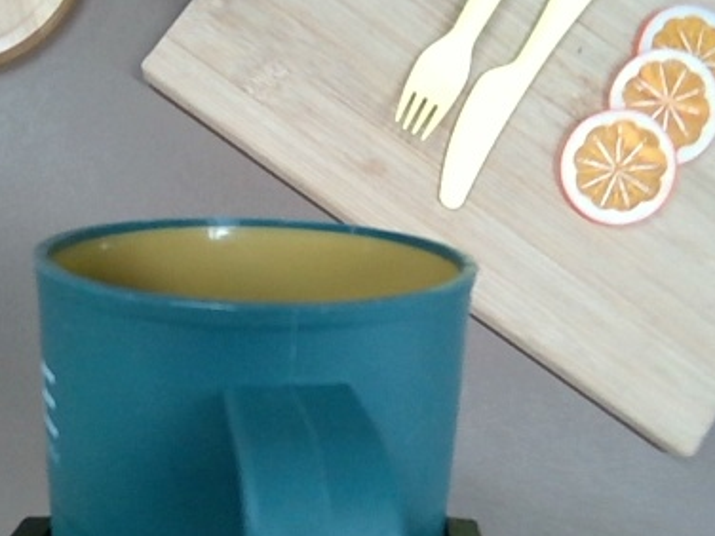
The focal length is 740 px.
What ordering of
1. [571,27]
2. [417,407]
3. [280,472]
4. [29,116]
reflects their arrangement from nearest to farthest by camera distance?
[280,472] → [417,407] → [29,116] → [571,27]

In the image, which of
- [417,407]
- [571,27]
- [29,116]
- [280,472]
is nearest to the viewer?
[280,472]

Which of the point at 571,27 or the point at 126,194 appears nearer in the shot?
the point at 126,194

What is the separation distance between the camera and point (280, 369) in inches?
3.87

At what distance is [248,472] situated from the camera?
9.0cm

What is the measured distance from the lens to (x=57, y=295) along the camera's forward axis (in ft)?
0.34

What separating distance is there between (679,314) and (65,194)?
0.31 metres

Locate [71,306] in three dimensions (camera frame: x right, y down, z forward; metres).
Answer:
(-0.041, 0.006, 0.101)

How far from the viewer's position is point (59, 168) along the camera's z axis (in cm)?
35.0

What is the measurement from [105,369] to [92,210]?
0.890ft

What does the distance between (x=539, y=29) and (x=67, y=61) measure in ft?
0.77

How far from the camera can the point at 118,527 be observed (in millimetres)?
104

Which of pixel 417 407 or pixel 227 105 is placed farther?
pixel 227 105

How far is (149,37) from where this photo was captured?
36.7 centimetres

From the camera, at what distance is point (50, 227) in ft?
1.14

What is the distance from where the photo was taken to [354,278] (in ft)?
0.52

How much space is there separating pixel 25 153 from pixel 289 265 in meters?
0.25

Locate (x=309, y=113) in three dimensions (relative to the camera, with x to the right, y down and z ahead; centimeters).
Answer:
(-2.4, -7.5, 35.9)

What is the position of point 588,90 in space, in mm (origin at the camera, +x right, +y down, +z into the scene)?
(115, -89, 384)

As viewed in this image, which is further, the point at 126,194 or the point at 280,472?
the point at 126,194

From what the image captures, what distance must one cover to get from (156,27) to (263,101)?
0.07 metres

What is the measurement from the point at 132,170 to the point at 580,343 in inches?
9.25

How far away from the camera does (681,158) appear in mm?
383
